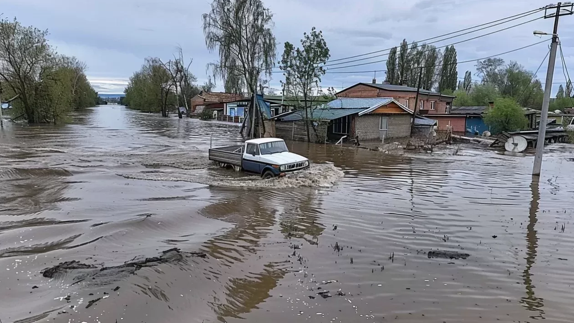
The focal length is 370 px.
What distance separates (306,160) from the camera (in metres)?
15.4

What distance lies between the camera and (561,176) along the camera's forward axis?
17.1m

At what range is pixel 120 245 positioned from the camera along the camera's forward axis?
24.2ft

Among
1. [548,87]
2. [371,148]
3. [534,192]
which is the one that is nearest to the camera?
[534,192]

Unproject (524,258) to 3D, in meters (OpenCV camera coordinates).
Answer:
(4.53, 1.84, 7.13)

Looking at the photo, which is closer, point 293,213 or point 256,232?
point 256,232

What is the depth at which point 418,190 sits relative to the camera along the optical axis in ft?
43.9

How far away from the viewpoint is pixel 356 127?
3184 cm

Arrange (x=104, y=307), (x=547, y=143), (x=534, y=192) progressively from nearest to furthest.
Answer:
1. (x=104, y=307)
2. (x=534, y=192)
3. (x=547, y=143)

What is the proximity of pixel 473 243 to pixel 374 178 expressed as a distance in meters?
8.00

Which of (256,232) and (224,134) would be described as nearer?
(256,232)

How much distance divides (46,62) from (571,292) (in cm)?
5128

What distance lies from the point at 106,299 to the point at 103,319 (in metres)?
0.48

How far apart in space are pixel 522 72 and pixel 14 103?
81.3 meters

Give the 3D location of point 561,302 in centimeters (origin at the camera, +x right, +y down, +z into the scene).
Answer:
(406, 208, 553)

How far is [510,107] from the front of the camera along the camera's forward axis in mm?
38345

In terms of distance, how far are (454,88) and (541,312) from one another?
80.8m

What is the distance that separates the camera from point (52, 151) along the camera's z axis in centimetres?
2192

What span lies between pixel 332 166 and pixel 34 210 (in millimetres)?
12824

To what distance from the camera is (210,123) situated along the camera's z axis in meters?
60.4

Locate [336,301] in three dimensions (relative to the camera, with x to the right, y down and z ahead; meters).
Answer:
(0.72, 2.03, 5.44)

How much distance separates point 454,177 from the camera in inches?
636

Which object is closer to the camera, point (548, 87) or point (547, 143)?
point (548, 87)
